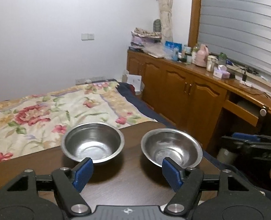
> How far from the camera would you say the dark wood worktop seen at x=18, y=168 is in centimeters? Format: JSON
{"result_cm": 27}
> how much further back is the spot at pixel x=156, y=36 compared to the spot at pixel x=14, y=131
Give it in centimeters. Format: JSON
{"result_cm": 126}
> How far is the spot at pixel x=151, y=150 away from the dark wood worktop seen at x=18, y=168 in centimeters? Format: JSON
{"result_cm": 30}
> Now find how far the spot at pixel x=156, y=36 is from the spot at pixel x=133, y=98. Give it in centimeters. Format: JSON
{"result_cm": 118}
